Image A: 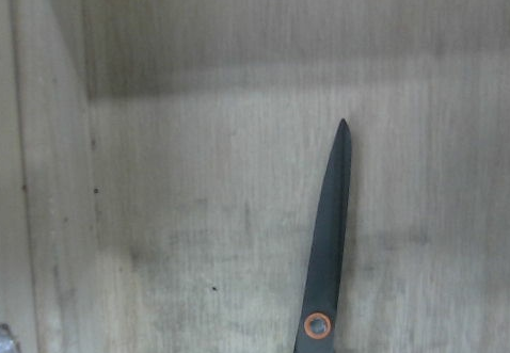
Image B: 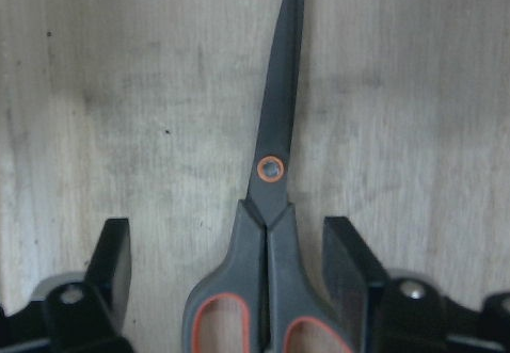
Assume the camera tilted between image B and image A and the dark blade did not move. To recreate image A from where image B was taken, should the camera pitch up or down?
Up
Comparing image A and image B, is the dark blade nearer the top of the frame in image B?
Yes
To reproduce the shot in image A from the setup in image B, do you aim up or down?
Up
